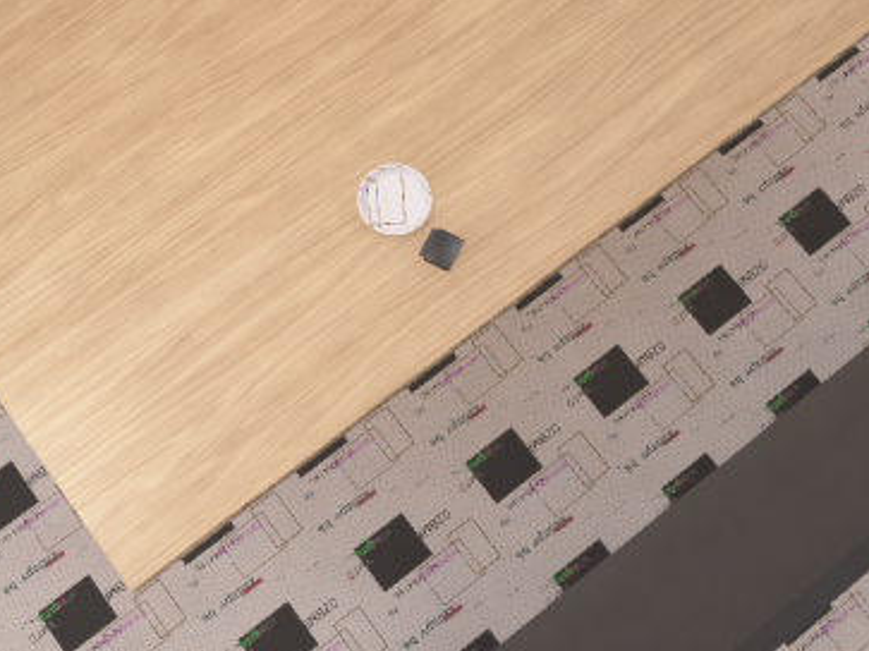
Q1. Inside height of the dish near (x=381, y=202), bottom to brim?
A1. roughly 0.009 meters

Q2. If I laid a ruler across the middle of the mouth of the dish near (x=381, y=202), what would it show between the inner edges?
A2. roughly 0.072 meters

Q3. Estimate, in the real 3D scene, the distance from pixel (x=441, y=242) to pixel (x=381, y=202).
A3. roughly 0.079 meters

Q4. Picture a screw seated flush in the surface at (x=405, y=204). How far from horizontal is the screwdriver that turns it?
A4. roughly 90°

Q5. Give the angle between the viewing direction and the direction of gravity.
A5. roughly 11°

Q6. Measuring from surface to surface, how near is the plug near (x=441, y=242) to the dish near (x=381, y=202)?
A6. roughly 0.012 meters

